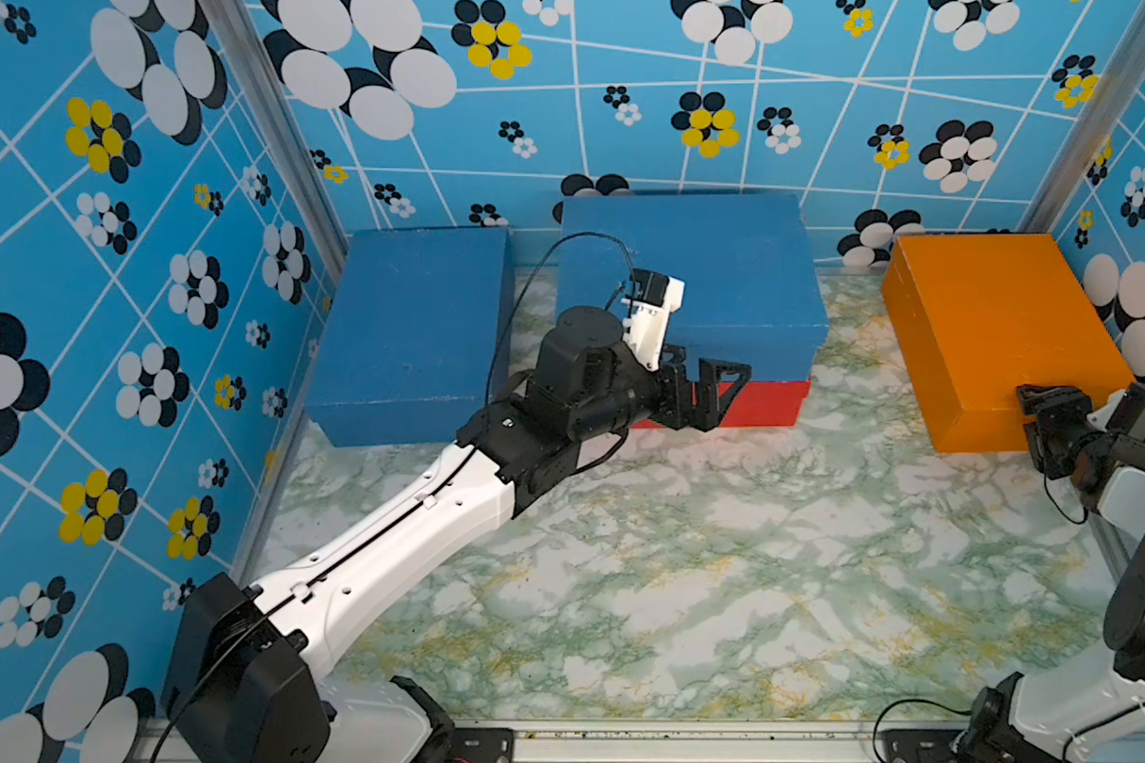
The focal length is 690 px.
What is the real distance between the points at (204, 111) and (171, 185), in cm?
11.8
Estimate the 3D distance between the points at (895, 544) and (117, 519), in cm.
91.2
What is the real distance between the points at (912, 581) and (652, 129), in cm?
72.9
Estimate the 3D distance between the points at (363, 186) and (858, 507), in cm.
91.1
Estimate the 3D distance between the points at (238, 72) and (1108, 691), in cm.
116.4
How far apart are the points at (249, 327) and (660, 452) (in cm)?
61.0
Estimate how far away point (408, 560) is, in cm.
47.4
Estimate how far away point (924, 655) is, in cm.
82.7
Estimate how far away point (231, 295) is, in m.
0.934
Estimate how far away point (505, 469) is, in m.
0.532
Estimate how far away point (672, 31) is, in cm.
93.9
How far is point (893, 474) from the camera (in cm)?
97.7
